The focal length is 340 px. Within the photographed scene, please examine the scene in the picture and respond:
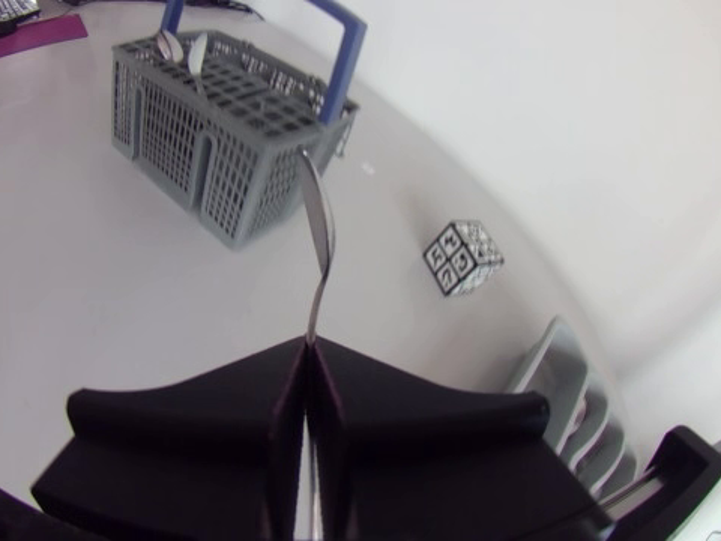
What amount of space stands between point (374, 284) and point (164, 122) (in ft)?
0.82

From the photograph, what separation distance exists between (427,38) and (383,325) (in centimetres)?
61.2

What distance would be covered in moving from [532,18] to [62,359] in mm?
802

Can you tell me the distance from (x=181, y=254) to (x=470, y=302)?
1.077 feet

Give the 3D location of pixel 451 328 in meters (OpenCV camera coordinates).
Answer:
(0.101, 0.064, 0.364)

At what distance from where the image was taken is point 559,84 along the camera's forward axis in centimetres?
47.8

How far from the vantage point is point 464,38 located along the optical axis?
1.790 ft

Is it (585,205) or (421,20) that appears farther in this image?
(421,20)

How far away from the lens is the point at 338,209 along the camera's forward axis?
39.4 cm

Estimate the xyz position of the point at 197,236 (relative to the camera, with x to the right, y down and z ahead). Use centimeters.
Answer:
(-14.5, -3.0, 28.0)

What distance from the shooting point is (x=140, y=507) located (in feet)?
0.09

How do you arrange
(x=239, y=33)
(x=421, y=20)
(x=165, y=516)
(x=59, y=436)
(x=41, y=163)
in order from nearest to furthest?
(x=165, y=516), (x=59, y=436), (x=41, y=163), (x=421, y=20), (x=239, y=33)

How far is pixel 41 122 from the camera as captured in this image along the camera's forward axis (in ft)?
0.82

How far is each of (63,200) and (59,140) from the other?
108 mm

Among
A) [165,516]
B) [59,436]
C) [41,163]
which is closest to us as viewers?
[165,516]

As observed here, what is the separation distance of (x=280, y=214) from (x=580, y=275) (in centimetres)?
59.2

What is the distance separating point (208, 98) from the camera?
0.21m

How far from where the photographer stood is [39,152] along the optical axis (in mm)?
232

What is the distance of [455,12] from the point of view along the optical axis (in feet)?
1.73

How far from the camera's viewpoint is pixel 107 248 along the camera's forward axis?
22.8 cm

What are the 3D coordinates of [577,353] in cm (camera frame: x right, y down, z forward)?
(28.0, 10.7, 36.4)

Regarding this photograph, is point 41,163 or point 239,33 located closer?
point 41,163

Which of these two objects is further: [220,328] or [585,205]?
[585,205]
